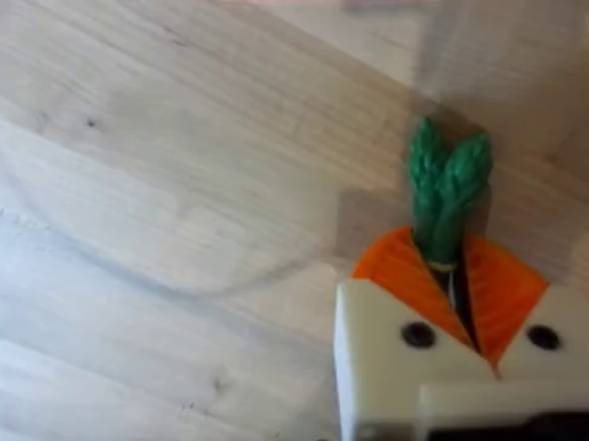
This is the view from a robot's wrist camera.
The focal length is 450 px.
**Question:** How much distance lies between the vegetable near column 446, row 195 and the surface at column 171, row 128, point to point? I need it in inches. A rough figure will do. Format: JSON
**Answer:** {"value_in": 5}

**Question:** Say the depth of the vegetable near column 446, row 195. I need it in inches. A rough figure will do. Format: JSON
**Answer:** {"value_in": 7}

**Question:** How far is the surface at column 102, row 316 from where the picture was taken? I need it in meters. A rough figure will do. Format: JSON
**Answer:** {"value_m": 0.25}

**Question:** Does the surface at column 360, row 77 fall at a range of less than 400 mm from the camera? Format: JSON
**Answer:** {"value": true}

